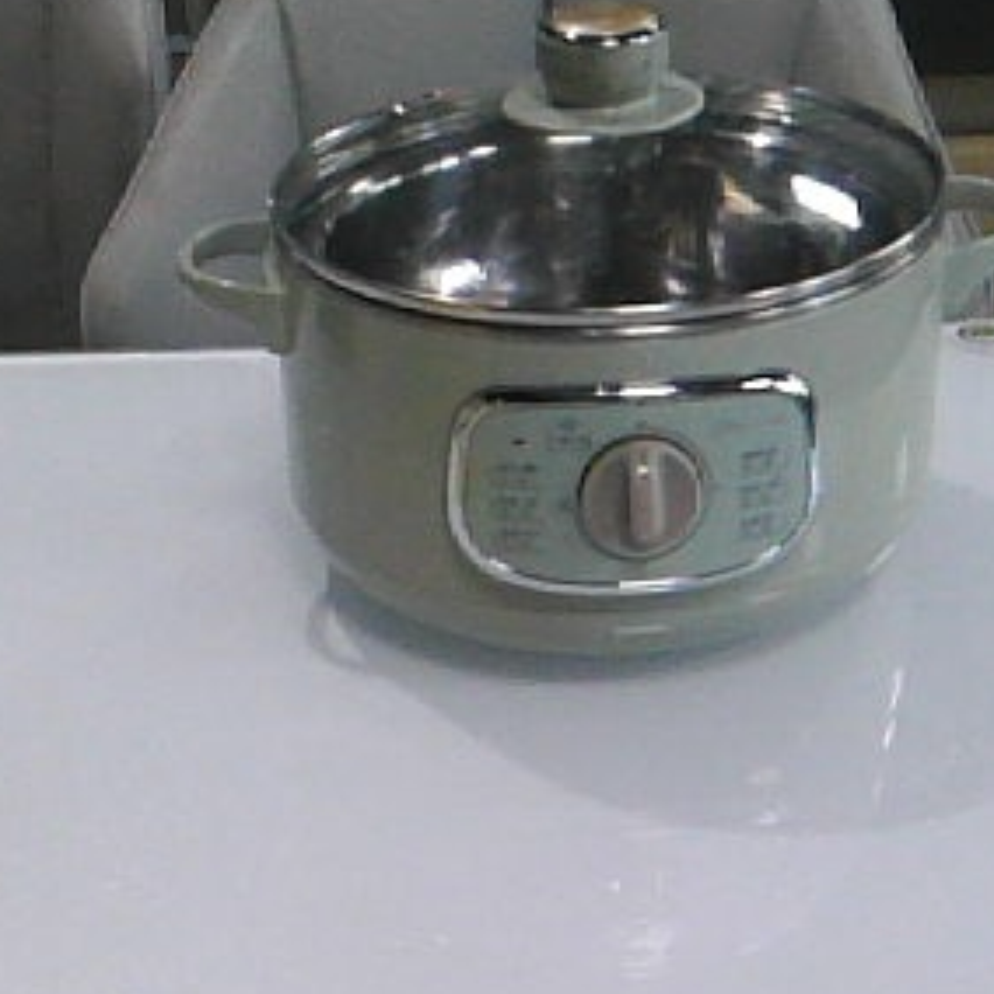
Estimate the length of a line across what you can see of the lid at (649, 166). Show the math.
True size ~ 23.7 cm
Opposite edges: (288, 166), (939, 166)
Size in the image = 939 - 288 = 651 px
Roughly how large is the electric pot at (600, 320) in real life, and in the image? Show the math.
True size ~ 25.6 cm
Opposite edges: (269, 198), (922, 488)
Size in the image = sqrt((922 - 269)**2 + (488 - 198)**2) = 714 px
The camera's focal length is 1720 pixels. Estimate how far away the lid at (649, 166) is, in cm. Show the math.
Depth = focal length * true size / size in the image = 1720 * 23.7 / 651 = 62.6 cm
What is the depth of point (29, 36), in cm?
138.5
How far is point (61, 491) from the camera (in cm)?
75.0
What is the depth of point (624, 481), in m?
0.545
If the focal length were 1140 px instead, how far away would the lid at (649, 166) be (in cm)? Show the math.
Depth = focal length * true size / size in the image = 1140 * 23.7 / 651 = 41.5 cm
